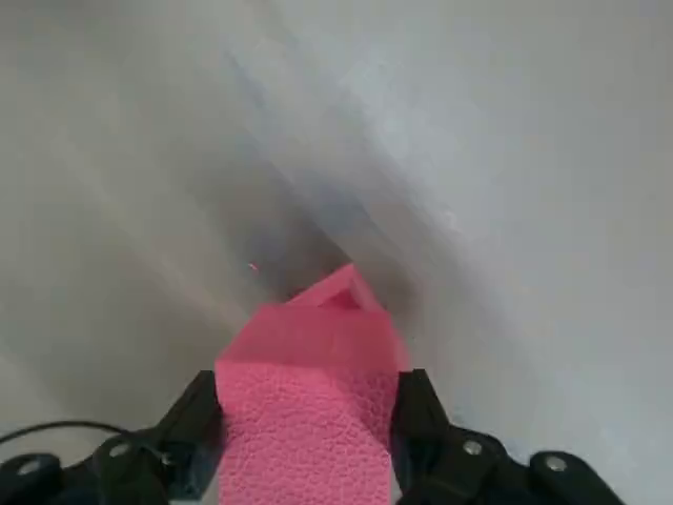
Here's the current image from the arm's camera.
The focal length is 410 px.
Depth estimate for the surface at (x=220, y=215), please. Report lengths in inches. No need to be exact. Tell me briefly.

The depth is 10 inches.

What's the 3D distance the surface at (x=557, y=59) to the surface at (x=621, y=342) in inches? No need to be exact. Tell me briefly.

~7 inches

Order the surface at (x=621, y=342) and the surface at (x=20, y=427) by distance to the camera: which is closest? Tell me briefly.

It looks like the surface at (x=621, y=342) is nearer.

